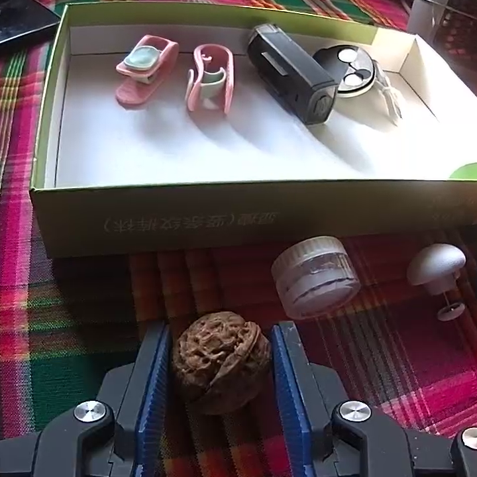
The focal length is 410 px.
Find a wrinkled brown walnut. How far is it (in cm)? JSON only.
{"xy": [222, 358], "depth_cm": 10.6}
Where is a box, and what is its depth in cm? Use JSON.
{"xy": [105, 196], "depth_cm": 11.8}
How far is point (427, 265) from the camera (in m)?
0.144
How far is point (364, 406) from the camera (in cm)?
7.8
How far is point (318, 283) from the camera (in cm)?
12.6
